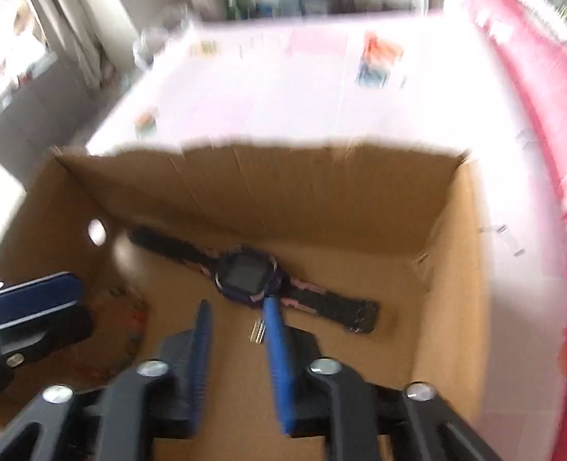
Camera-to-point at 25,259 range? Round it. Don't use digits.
Nineteen centimetres
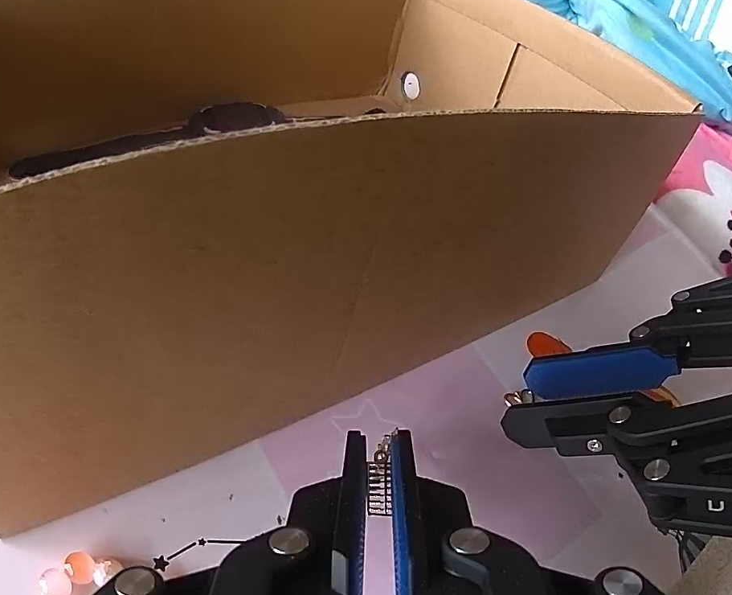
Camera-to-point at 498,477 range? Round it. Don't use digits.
Sixteen centimetres
